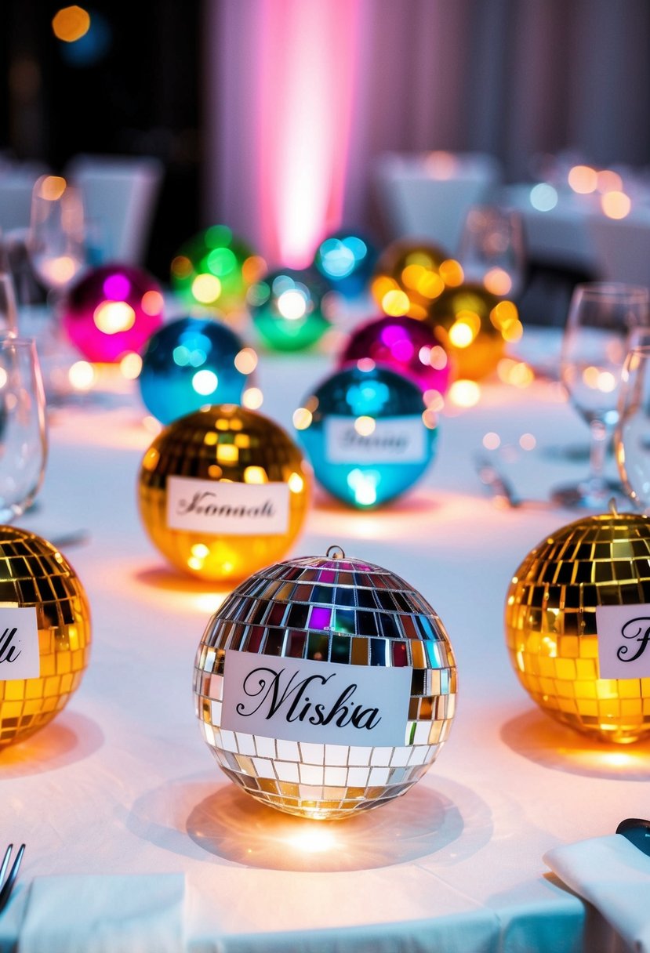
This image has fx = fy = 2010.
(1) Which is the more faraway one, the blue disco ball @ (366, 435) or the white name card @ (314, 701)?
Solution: blue disco ball
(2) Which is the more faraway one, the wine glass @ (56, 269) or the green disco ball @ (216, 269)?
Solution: green disco ball
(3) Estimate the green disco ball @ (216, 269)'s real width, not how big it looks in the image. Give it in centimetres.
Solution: 10
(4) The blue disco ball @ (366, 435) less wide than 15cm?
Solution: Yes
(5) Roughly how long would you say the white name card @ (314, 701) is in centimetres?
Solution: 8
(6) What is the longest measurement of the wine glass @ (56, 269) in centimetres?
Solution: 20
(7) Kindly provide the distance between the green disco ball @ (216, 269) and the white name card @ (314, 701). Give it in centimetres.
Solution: 130
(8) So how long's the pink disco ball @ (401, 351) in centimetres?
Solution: 8
